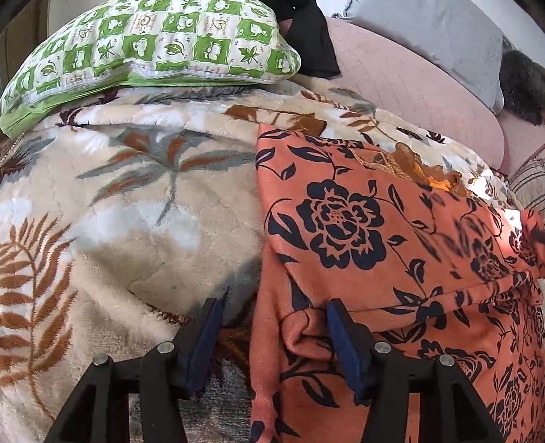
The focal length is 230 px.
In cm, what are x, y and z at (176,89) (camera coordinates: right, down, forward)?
(-13.5, -19.2, 27.0)

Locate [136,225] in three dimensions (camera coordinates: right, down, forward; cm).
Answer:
(-9.0, 0.1, 13.4)

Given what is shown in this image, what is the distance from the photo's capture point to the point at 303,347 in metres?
0.093

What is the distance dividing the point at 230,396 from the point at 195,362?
0.117 feet

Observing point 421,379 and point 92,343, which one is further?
point 92,343

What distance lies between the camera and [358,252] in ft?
0.445

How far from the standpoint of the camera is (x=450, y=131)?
395 mm

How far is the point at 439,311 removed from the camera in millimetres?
116

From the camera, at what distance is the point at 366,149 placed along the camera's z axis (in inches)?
9.64

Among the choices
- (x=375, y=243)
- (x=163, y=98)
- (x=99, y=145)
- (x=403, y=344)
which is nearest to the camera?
(x=403, y=344)

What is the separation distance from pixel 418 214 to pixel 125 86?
15.78 inches

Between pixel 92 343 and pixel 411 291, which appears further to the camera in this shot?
pixel 411 291

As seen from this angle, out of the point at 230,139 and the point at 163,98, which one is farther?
the point at 163,98

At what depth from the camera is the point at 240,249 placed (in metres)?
0.141

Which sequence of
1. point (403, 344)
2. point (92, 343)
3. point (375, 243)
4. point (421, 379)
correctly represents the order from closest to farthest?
1. point (421, 379)
2. point (92, 343)
3. point (403, 344)
4. point (375, 243)

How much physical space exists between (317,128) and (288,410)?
270 mm

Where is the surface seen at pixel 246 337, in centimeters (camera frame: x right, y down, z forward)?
(-1.3, 5.6, 10.0)

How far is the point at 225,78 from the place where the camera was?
26.0cm

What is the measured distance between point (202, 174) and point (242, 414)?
0.546 feet

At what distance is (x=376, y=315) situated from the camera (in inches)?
4.35

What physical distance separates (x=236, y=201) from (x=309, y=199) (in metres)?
0.053

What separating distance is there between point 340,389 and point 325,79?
0.437 metres

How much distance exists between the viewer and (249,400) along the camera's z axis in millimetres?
83
